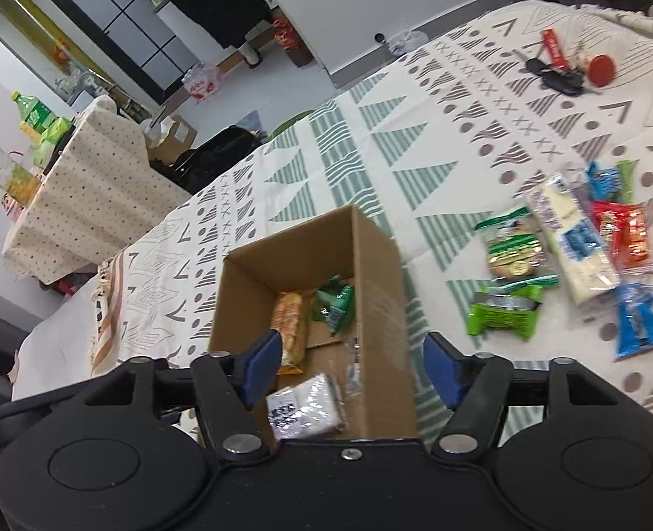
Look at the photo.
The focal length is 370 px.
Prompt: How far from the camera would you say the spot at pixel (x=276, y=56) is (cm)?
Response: Around 202.1 cm.

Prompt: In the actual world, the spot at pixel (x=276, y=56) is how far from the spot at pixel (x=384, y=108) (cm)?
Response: Around 191.0 cm.

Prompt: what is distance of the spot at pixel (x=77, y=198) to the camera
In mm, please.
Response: Around 760 mm.

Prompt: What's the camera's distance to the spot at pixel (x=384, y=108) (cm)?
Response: Around 49.5 cm.

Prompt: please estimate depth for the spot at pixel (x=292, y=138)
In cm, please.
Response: Around 58.5 cm.

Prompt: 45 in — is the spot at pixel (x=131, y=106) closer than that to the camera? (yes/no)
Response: No.

